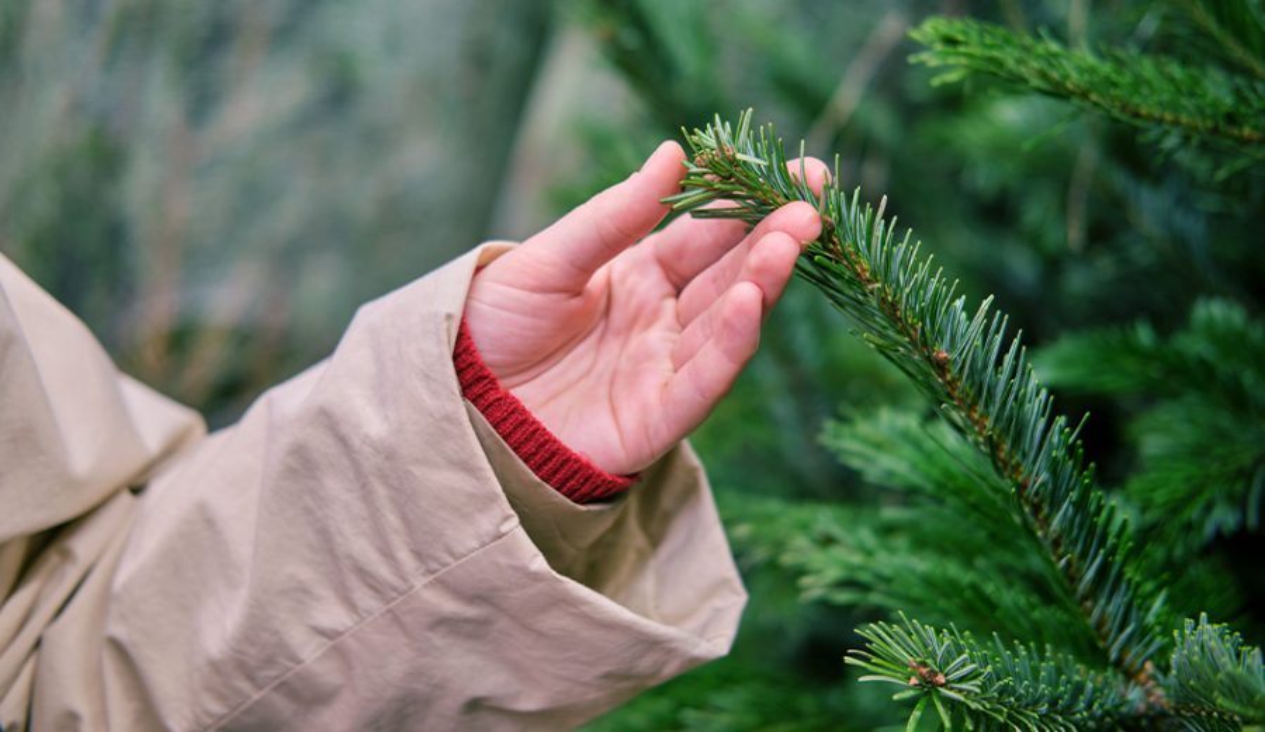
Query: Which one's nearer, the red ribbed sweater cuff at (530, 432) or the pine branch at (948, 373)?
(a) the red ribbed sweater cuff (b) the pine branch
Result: b
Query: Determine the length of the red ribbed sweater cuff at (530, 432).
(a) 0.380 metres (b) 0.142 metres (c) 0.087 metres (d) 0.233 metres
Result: c
